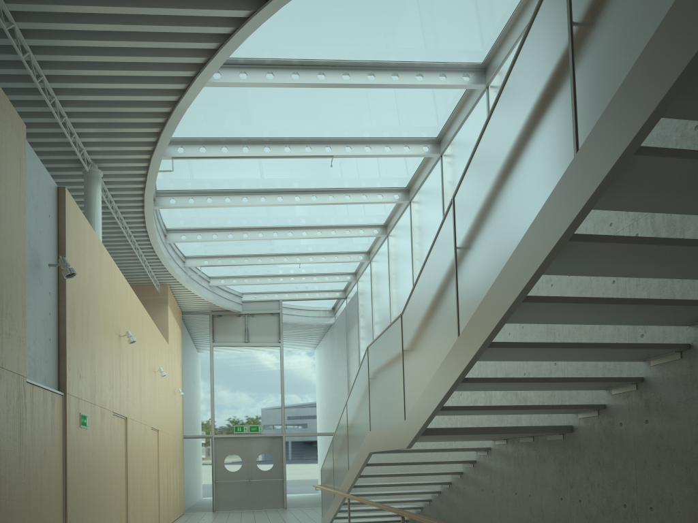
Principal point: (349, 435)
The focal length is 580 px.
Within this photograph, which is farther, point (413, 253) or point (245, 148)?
point (413, 253)

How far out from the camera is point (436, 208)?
9101mm

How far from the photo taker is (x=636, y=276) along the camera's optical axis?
3.32 metres

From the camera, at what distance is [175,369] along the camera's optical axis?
573 inches

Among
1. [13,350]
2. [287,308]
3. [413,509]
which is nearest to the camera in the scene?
[13,350]

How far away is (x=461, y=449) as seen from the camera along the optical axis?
7114mm

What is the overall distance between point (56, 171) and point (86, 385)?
11.1 ft

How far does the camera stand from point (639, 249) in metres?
2.88

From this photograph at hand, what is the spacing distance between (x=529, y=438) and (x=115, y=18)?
18.3 feet

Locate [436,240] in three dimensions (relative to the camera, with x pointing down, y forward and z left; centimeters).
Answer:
(-146, 435, -66)

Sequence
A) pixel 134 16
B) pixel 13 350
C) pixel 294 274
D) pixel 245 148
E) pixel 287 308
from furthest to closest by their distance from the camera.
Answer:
pixel 287 308, pixel 294 274, pixel 245 148, pixel 134 16, pixel 13 350

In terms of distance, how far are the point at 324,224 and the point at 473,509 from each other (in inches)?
276

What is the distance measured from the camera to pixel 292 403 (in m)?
16.8

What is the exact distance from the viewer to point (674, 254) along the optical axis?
2.96 meters

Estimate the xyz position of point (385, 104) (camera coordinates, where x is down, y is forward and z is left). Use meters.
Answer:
(-4.40, 7.71, -0.49)

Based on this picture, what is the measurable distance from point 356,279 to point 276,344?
306cm

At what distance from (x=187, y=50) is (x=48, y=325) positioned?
9.95ft

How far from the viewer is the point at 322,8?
5.87m

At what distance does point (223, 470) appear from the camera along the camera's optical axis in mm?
16388

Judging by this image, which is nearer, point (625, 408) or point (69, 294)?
point (625, 408)

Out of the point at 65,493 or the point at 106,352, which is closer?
the point at 65,493

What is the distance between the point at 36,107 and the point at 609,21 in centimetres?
622

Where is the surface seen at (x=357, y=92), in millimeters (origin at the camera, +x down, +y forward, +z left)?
(-4365, 7375, -109)
